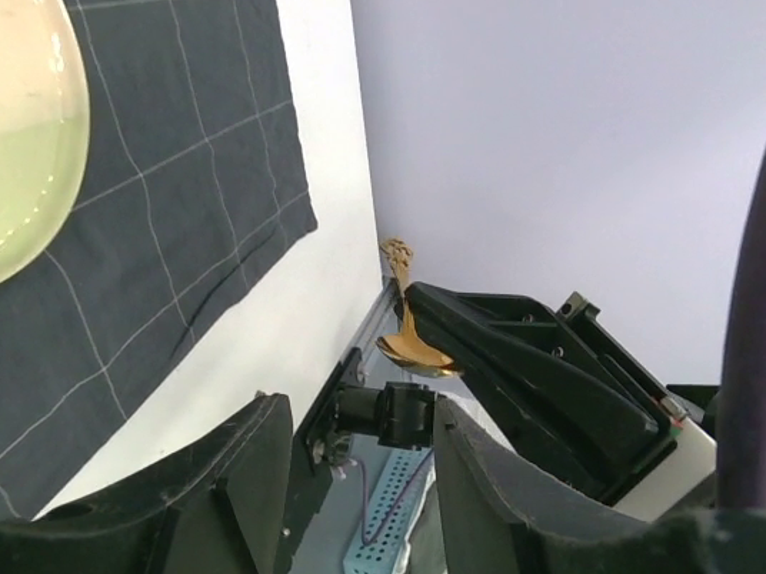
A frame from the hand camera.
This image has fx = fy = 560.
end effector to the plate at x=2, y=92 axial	18.2 centimetres
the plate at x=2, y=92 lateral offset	18.1 centimetres to the left
